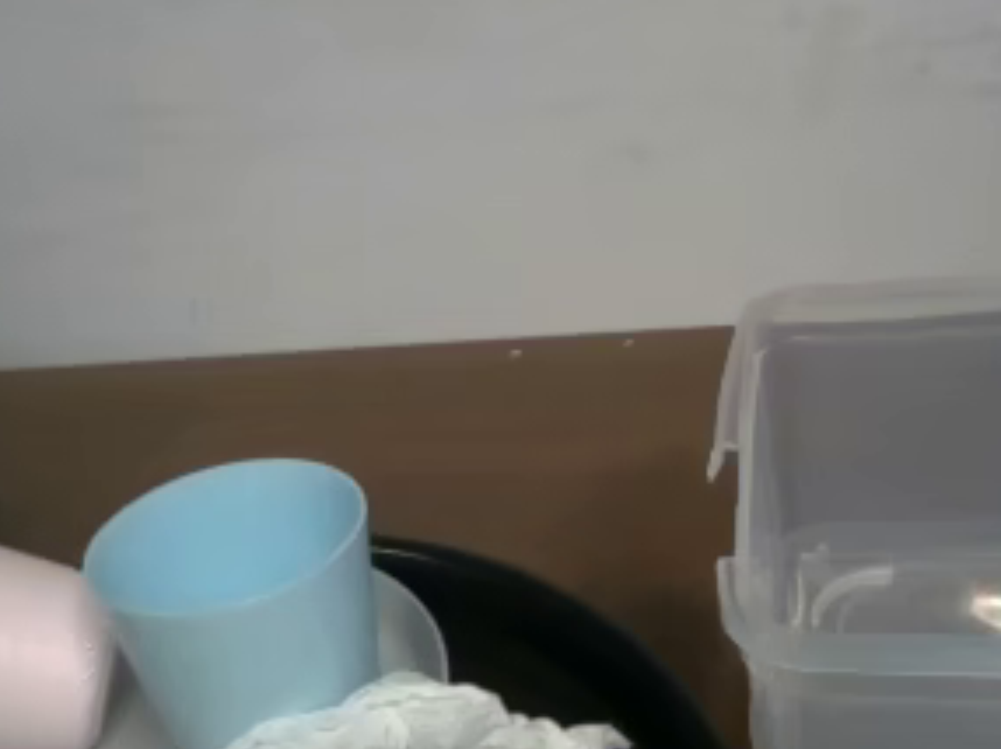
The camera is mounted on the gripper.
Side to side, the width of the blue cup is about 0.071 m.
